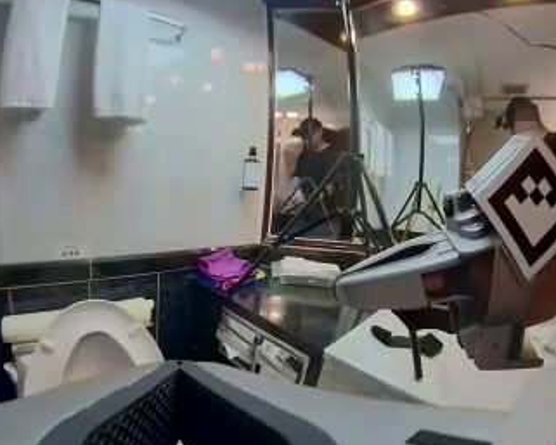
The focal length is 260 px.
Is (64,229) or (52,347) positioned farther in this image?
(64,229)

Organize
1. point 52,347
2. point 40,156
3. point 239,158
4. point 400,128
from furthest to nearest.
point 400,128, point 239,158, point 40,156, point 52,347

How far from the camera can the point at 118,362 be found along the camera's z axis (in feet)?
1.661

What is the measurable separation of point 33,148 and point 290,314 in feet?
2.670

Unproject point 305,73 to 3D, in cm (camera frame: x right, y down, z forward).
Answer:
(16.8, -70.4, 121.8)

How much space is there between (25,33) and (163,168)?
0.540 m

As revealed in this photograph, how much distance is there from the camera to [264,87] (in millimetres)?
1054

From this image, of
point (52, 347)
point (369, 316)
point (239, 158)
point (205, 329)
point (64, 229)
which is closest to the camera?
point (52, 347)

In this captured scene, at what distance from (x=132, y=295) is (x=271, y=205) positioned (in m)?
0.664

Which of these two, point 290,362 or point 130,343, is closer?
point 130,343

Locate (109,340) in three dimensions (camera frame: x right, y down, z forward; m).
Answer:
(-0.373, 0.286, 0.490)

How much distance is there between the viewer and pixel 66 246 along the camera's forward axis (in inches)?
21.41

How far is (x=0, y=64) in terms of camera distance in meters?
0.313

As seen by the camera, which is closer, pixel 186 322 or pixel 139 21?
pixel 139 21

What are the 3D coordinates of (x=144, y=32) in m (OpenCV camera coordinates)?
(-0.323, -0.543, 0.569)

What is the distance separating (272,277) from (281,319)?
0.332 m

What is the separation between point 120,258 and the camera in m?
0.672

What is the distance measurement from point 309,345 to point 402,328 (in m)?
0.270

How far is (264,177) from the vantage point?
1101 mm

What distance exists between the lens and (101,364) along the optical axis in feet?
1.548

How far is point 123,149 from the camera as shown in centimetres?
64.3

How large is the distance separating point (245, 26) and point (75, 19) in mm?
673

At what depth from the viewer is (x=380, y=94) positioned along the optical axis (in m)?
1.423
